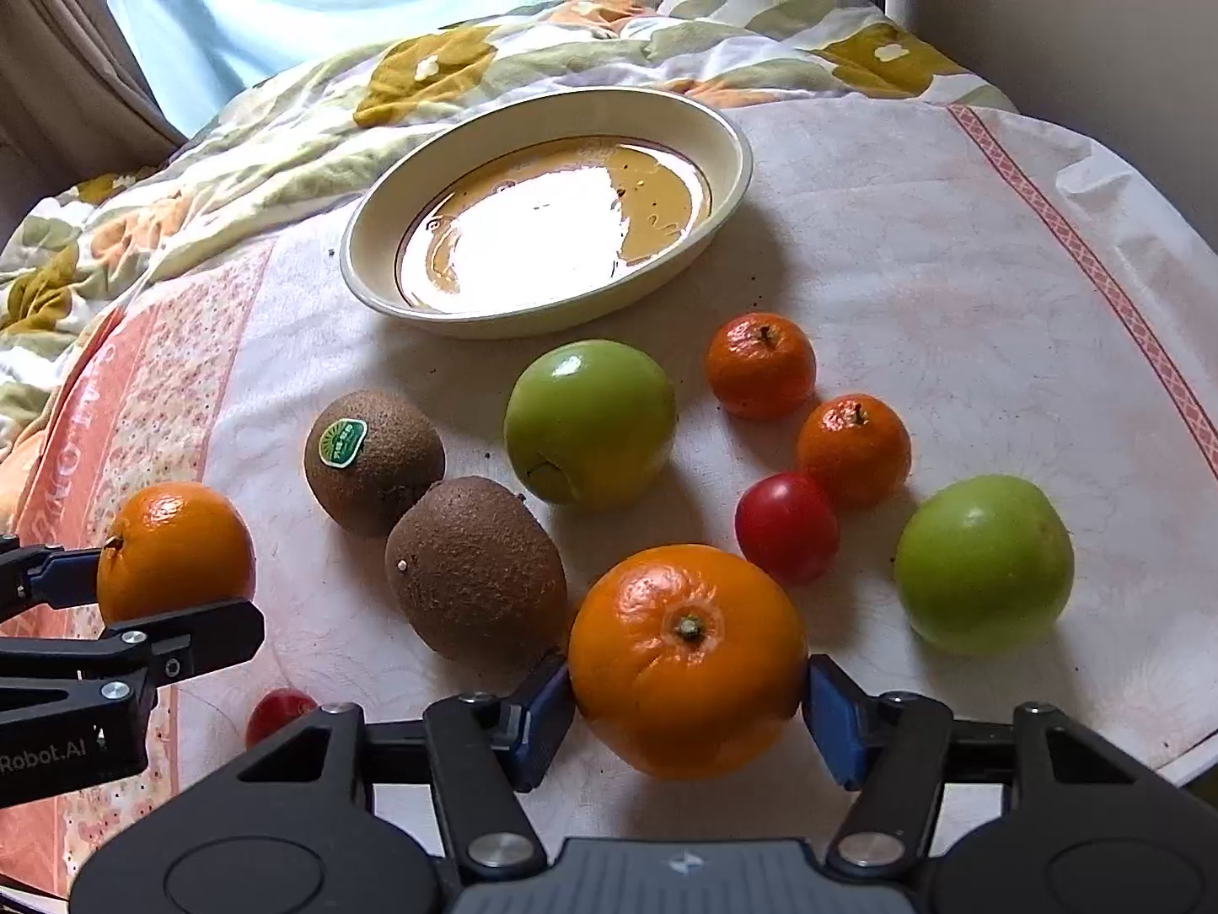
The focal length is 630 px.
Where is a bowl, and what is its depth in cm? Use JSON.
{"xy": [667, 120], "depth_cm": 29.3}
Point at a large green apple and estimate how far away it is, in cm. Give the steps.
Pixel: (592, 416)
Opposite edges: (506, 411), (673, 434)
Apparent size = √((673 − 506)² + (434 − 411)²) = 169 px
True size ≈ 5.1 cm
Depth = focal length × true size / apparent size = 630 × 5.1 / 169 = 19.0 cm
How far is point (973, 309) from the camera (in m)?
0.24
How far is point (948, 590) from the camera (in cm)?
15.6
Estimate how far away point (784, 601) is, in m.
0.13
